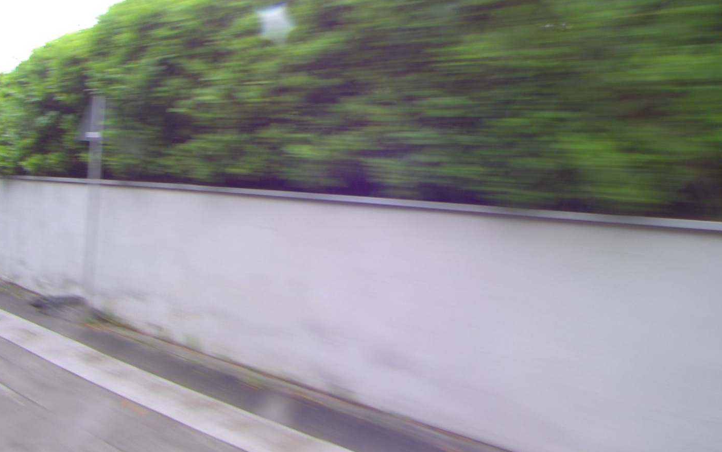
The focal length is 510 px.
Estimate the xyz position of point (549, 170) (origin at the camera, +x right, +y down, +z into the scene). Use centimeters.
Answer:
(130, -36, 347)

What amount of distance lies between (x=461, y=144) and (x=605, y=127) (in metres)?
1.26

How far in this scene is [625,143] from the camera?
3250mm

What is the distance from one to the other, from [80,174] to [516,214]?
300 inches

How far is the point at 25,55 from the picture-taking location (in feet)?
24.1

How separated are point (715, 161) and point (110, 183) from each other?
6.79 metres

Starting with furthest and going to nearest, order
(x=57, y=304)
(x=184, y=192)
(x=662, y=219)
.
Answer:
(x=57, y=304) > (x=184, y=192) > (x=662, y=219)

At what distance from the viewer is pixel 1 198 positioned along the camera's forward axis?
29.4ft

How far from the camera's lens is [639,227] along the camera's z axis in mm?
3241

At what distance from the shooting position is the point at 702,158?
10.1 ft

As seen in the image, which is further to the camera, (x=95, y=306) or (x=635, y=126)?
(x=95, y=306)

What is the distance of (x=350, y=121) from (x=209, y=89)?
1708 millimetres

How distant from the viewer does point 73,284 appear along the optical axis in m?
7.07

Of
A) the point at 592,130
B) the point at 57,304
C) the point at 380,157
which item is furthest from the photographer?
the point at 57,304

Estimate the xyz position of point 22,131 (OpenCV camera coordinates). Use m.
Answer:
(-5.15, -1.37, 7.95)

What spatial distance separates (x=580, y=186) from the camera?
11.4 feet

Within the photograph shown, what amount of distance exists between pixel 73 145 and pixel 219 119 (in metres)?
3.13

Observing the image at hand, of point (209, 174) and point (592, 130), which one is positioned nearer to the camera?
point (592, 130)

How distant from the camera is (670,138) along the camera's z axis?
10.3 feet

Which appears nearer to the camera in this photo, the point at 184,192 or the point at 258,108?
the point at 258,108

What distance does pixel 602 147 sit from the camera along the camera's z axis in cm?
337

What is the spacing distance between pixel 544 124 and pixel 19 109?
7.18m

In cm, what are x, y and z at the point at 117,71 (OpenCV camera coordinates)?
(-260, -159, 559)
